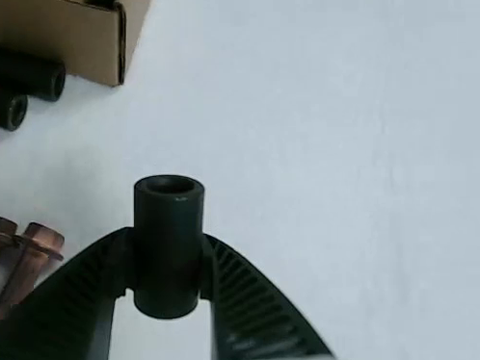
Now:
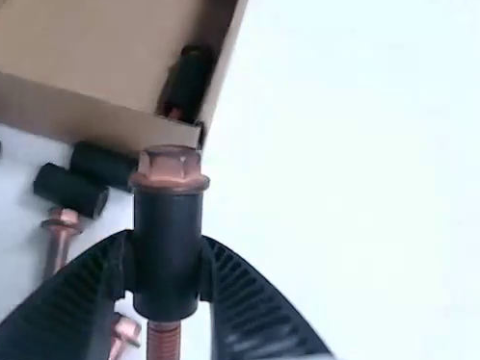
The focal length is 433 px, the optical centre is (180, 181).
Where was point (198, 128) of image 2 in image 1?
[116, 13]
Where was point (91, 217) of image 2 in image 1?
[6, 127]
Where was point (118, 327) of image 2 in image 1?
[35, 238]
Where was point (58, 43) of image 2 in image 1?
out of view
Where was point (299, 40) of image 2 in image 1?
out of view
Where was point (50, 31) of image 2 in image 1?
out of view
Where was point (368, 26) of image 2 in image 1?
out of view
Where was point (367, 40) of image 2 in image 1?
out of view
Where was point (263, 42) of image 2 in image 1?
out of view
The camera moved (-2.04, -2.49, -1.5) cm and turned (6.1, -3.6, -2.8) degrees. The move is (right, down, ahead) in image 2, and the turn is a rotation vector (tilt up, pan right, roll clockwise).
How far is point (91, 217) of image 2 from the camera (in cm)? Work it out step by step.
Match in image 1: (6, 127)
Lens distortion: small
With the camera's turn undone = (6, 127) rotated by (-6.1, 3.6, 2.8) degrees = (40, 167)
Disparity in x = 40 - 91 = -51 px
Pixels from centre = 40 - 180 = -140 px
Depth = (focal length * move right - pixels from centre * move ahead) / disparity = (433 * (-2.04) - (-140) * (-1.5)) / (-51) = (-883.32 - 210) / (-51) = -1093.32 / (-51) = 21.4 cm
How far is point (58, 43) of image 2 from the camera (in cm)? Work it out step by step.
Match in image 1: out of view, so can't triangulate
Depth: about 28.4 cm
